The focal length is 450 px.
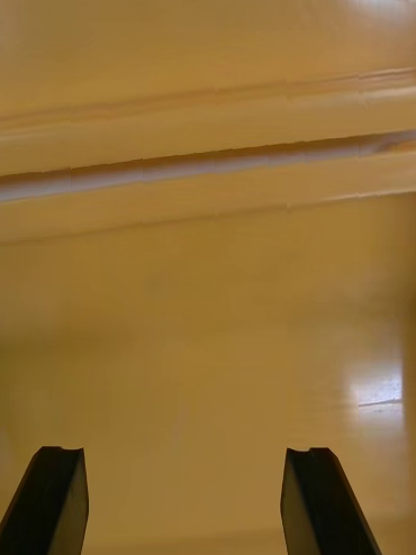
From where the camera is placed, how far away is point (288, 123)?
14.4 centimetres

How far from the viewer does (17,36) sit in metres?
0.185

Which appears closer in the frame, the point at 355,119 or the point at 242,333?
the point at 355,119

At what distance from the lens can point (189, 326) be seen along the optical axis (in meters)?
0.243

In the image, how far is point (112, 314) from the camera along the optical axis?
0.238 m

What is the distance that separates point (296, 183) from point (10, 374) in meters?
0.192

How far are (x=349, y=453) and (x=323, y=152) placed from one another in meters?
0.205

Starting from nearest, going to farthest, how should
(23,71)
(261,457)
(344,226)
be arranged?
(23,71) → (344,226) → (261,457)

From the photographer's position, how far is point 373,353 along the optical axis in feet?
0.840

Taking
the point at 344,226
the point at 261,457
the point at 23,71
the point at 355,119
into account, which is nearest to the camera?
the point at 355,119

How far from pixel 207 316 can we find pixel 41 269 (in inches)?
3.57

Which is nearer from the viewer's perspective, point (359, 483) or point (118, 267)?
point (118, 267)

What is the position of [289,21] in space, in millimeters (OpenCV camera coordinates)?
(36, -113, 189)

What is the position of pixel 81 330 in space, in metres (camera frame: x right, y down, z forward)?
(-0.069, 0.029, 0.241)

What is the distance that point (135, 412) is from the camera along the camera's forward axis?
26.2 centimetres

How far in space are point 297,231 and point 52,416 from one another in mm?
175

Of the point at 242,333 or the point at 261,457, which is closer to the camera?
the point at 242,333

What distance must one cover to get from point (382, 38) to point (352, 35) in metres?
0.014

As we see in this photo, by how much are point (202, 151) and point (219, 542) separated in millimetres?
269

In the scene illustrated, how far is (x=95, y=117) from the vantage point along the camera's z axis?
0.143 meters

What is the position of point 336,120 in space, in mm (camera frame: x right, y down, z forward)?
(43, -52, 145)

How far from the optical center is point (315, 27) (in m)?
0.190

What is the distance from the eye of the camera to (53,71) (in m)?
0.191
